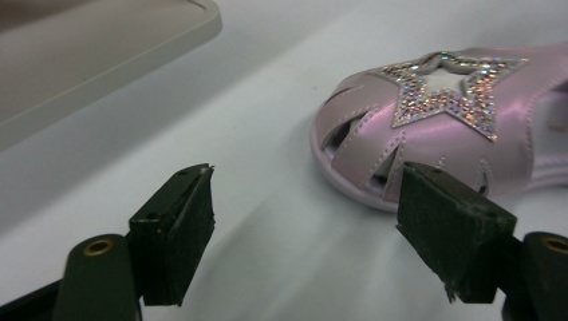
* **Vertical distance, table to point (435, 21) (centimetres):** 0.0
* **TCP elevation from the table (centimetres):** 1.9
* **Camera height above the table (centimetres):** 11.4
